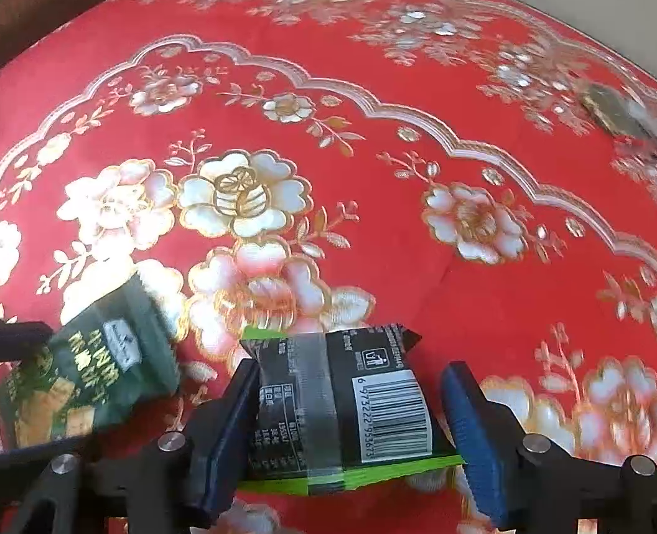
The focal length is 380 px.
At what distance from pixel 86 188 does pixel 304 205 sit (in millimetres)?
120

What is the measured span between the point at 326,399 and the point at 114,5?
0.487 m

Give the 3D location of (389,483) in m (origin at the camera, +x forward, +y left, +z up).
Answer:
(0.110, -0.019, -0.071)

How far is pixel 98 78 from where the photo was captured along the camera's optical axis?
9.07 inches

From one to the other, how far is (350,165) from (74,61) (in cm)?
28.7

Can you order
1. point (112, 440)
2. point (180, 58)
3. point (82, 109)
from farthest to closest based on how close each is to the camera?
point (180, 58) → point (82, 109) → point (112, 440)

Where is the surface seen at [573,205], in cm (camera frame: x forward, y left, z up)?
(16.9, -12.7, 3.3)

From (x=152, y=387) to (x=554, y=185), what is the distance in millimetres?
208

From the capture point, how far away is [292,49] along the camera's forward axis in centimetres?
23.4

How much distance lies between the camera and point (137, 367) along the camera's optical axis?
0.117m

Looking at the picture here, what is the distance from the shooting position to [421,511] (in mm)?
104

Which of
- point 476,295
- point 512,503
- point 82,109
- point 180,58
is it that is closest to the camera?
point 512,503

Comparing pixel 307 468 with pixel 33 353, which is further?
pixel 33 353

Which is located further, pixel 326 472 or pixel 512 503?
pixel 326 472

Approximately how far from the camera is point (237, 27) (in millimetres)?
256

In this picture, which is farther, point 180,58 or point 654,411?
point 180,58

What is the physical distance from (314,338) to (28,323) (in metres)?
0.116

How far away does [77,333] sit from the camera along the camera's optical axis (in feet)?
0.399

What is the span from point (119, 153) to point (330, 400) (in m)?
0.176

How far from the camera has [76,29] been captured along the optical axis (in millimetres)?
296

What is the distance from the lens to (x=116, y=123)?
198mm

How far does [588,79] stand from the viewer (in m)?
0.242

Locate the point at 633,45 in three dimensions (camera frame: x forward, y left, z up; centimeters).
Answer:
(27.1, -33.6, 25.6)
